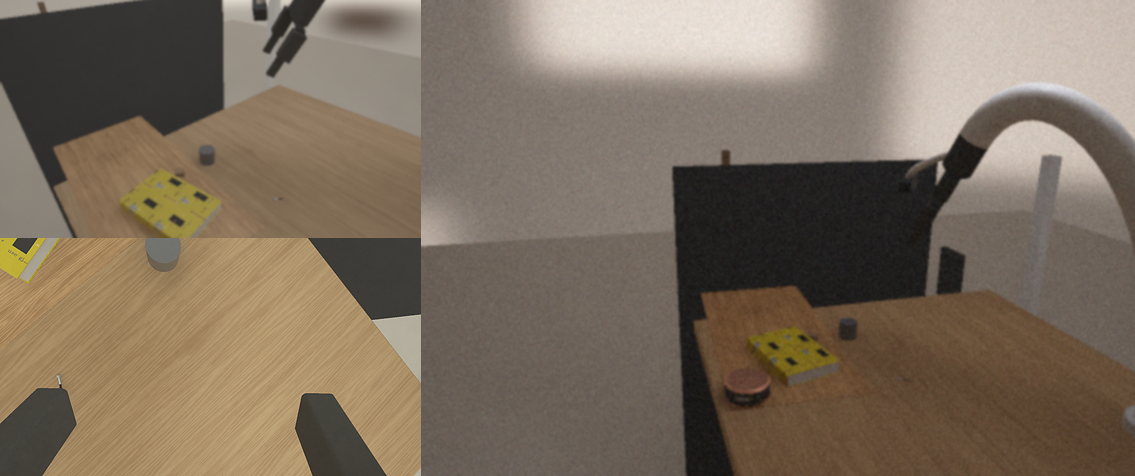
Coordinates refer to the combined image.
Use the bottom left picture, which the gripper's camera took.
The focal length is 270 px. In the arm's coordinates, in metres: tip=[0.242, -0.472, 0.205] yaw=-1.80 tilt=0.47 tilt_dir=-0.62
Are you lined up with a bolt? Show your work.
Bolt: at (59, 381)
Where the gripper would land: (167, 361)
Error right in the picture ≈ -0.130 m
Error up in the picture ≈ -0.025 m
Picture right, in the arm's axes = (cos(yaw), sin(yaw)) = (cos(-1.80), sin(-1.80)) = (-0.227, -0.974)
Picture up, in the arm's axes = (-sin(yaw), cos(yaw)) = (0.974, -0.227)
Move = error right × picture right + error up × picture up = -0.130 × (-0.227, -0.974) + (-0.025) × (0.974, -0.227) = (0.005, 0.132) m
New position = tip + move = (0.242, -0.472) + (0.005, 0.132) = (0.247, -0.340) m
Distance to move = √(0.005² + 0.132²) = 0.132 m
Lined up (within 0.02 m)? 0.132 ≥ 0.02, so no
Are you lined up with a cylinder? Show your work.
Cylinder: at (163, 252)
Where the gripper would land: (167, 361)
Error right in the picture ≈ -0.007 m
Error up in the picture ≈ 0.128 m
Picture right, in the arm's axes = (cos(yaw), sin(yaw)) = (cos(-1.80), sin(-1.80)) = (-0.227, -0.974)
Picture up, in the arm's axes = (-sin(yaw), cos(yaw)) = (0.974, -0.227)
Move = error right × picture right + error up × picture up = -0.007 × (-0.227, -0.974) + 0.128 × (0.974, -0.227) = (0.126, -0.022) m
New position = tip + move = (0.242, -0.472) + (0.126, -0.022) = (0.368, -0.494) m
Distance to move = √(0.126² + (-0.022)²) = 0.128 m
Lined up (within 0.02 m)? 0.128 ≥ 0.02, so no
